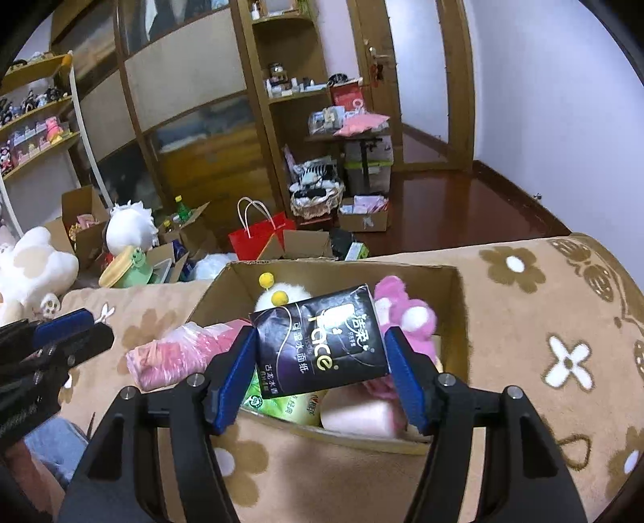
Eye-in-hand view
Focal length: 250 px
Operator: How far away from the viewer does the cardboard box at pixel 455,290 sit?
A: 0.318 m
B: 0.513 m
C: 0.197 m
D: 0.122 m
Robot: C
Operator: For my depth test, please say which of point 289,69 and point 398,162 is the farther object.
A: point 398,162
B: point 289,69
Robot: A
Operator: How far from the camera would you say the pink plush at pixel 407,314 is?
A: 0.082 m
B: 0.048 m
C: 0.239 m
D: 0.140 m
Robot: D
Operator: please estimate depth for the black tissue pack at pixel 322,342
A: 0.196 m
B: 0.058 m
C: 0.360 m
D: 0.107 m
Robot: D
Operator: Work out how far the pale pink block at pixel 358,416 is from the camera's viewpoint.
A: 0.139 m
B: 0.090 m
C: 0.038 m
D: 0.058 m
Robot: A
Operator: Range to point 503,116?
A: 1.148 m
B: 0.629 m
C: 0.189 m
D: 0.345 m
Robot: A
